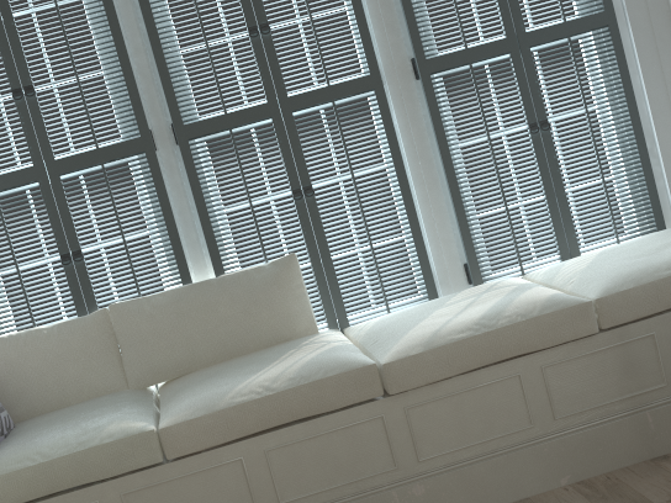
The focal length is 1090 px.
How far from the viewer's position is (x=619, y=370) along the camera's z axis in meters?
3.91

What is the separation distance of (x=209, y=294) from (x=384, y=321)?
27.3 inches

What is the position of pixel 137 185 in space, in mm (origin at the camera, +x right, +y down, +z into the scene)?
(-786, -262, 4304)

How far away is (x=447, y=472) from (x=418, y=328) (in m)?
0.52

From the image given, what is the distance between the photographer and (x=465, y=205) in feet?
14.9

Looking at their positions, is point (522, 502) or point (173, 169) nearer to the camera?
point (522, 502)

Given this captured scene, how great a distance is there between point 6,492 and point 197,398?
705mm

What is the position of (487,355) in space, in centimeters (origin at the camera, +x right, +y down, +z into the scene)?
(52, 36, 379)

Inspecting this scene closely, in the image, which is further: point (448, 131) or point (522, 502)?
point (448, 131)

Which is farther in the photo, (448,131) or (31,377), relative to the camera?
(448,131)

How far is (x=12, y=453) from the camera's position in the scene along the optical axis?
3700mm

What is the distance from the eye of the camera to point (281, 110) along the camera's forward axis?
437 centimetres

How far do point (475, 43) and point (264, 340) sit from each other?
58.3 inches

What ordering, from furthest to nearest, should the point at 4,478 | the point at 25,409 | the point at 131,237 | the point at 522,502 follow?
the point at 131,237 > the point at 25,409 > the point at 522,502 > the point at 4,478

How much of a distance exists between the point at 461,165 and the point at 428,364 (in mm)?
1093

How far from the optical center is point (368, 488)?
3.79 metres

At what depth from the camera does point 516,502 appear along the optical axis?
12.7ft

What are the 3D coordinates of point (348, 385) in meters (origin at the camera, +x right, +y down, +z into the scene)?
(0.04, 0.46, 3.74)

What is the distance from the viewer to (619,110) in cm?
468

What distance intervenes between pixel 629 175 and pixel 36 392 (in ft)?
8.44

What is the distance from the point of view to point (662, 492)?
365cm

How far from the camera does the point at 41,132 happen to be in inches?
166

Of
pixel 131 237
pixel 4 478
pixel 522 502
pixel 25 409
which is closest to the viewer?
pixel 4 478
